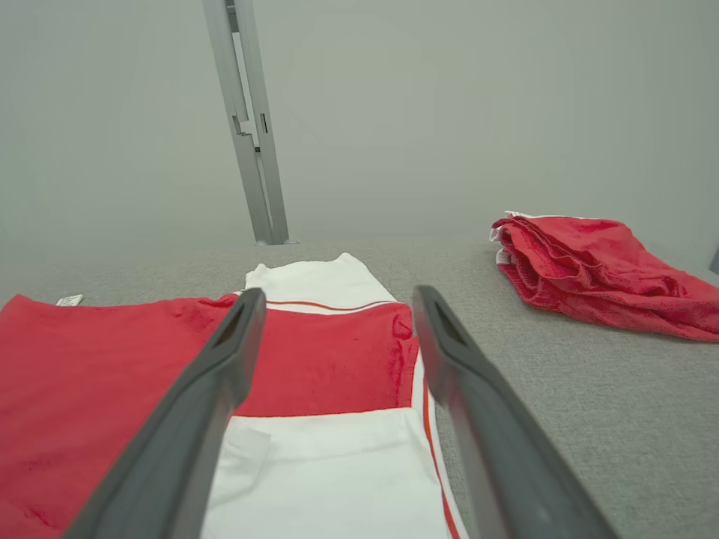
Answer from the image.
For the folded-in sleeve at (326, 464) and pixel (545, 322), which is farther from the camera? Answer in a sentence. When the folded-in sleeve at (326, 464) and pixel (545, 322) are compared by camera distance, the farther is pixel (545, 322).
Depth estimate for pixel (499, 263), please. Answer in a sentence. From the look of it, pixel (499, 263) is 39.5 cm from the camera.
Depth to pixel (1, 279), please. Answer in a sentence. From the look of it, pixel (1, 279) is 44.6 cm from the camera.
How far off is the folded-in sleeve at (326, 464) from pixel (362, 161)? Answer in a sentence. The distance from pixel (362, 161) to the folded-in sleeve at (326, 464) is 61.4 cm.
Which is nearer to us in this shot, pixel (362, 161) or pixel (651, 473)? Answer in a sentence. Between pixel (362, 161) and pixel (651, 473), the one closer to the camera is pixel (651, 473).
i need the depth for pixel (556, 19)
Answer in a sentence. From the viewpoint of this photo, pixel (556, 19) is 61.9 cm away.
Range to pixel (696, 40)? Answer in a sentence. In this image, the depth of pixel (696, 40) is roughly 63.5 cm.
